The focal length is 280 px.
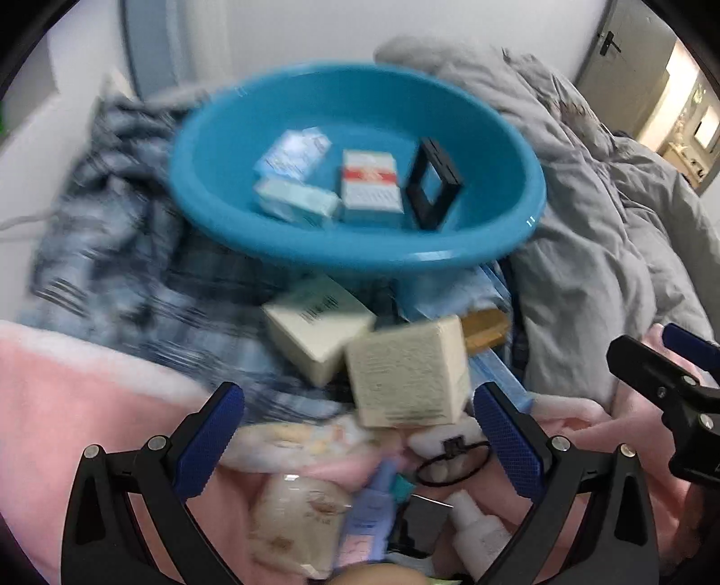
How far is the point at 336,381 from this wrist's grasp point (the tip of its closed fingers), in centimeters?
6.9

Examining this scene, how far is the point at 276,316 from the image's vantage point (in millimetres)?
165

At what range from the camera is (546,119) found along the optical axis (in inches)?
9.98

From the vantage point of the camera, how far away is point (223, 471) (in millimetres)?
130

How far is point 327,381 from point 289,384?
0.03m

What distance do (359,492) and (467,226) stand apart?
24.8 centimetres

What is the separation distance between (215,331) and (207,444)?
0.15 m

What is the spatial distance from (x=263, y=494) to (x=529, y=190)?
283 millimetres

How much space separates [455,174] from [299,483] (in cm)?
25.8

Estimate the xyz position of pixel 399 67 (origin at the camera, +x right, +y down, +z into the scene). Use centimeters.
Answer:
(6.8, -39.9, 33.6)

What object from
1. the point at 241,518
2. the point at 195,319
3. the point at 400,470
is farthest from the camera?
the point at 195,319

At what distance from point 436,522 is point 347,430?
92 mm

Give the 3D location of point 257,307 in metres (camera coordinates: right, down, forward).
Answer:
(-0.082, 0.003, 0.213)

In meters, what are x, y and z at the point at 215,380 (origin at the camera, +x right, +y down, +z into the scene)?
(-0.098, 0.052, 0.164)

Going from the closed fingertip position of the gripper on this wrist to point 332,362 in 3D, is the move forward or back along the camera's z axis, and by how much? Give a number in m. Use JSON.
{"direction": "forward", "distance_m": 0.039}

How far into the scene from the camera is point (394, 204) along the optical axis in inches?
9.70

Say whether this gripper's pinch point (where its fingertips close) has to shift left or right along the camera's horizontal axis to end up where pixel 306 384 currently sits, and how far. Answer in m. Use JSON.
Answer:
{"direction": "left", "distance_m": 0.037}

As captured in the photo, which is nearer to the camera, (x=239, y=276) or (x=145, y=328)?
(x=145, y=328)

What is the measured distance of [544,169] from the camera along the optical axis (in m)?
0.21

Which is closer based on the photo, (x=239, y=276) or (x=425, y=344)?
(x=425, y=344)

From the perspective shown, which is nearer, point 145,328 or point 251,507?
point 251,507

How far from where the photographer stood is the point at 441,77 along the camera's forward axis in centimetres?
27.7

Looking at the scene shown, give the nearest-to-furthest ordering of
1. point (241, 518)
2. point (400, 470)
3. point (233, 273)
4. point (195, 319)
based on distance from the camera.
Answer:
1. point (241, 518)
2. point (400, 470)
3. point (195, 319)
4. point (233, 273)

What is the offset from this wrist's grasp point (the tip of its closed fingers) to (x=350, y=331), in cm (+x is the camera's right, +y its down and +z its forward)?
(-0.5, -1.8, 3.8)

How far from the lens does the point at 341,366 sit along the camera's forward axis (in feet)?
0.62

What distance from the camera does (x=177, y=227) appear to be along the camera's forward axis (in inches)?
8.67

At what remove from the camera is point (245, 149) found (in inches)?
10.00
